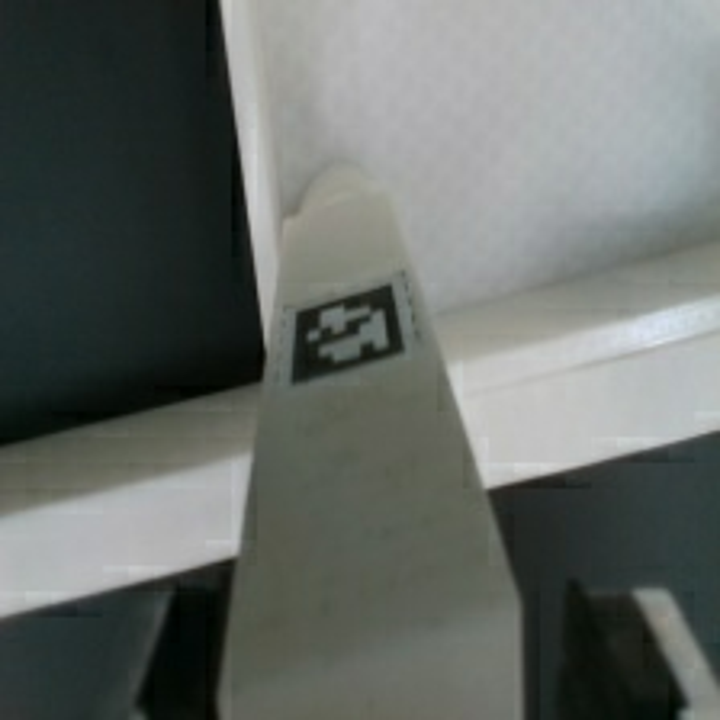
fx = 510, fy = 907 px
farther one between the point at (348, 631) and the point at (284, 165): point at (284, 165)
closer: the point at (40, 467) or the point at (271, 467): point at (271, 467)
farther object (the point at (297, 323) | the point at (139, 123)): point at (139, 123)
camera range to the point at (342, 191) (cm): 15.7
